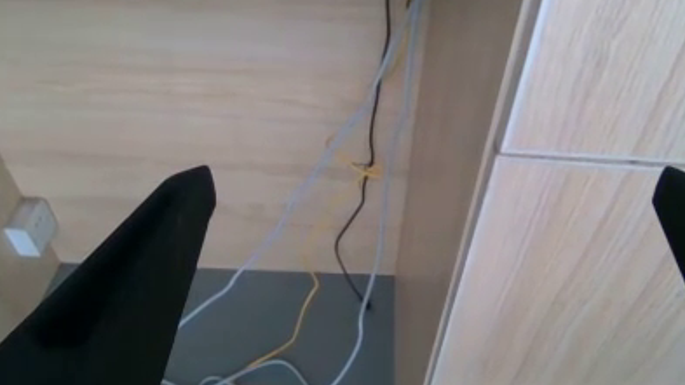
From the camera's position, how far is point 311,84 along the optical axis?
0.927 metres

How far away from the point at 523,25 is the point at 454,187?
20.4 centimetres

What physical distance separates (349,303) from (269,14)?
61.3cm

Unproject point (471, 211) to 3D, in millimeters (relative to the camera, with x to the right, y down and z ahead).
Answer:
(94, 15, 409)

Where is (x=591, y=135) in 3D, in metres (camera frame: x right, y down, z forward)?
(0.156, -0.035, 0.349)

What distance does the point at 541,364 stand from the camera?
564mm

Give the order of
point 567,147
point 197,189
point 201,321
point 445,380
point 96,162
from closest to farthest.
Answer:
point 197,189, point 567,147, point 445,380, point 96,162, point 201,321

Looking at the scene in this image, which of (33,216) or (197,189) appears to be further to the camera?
(33,216)

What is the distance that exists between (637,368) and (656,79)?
14.46 inches

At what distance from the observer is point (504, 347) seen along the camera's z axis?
0.544m

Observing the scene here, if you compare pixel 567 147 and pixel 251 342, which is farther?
pixel 251 342

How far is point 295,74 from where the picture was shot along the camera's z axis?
0.917 metres

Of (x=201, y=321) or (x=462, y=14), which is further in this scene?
(x=201, y=321)

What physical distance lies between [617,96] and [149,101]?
805mm

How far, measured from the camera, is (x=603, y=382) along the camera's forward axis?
1.916 feet

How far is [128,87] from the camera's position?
0.959 meters

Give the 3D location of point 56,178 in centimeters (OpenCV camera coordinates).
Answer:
(-51.4, -2.3, 111.2)

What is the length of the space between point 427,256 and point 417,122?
282 mm

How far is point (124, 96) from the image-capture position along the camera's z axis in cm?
97.4

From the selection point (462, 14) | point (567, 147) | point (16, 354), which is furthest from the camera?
point (462, 14)

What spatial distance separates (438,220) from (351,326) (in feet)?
2.116

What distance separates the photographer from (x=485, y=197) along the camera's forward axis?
0.396 m

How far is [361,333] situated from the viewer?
1161 millimetres
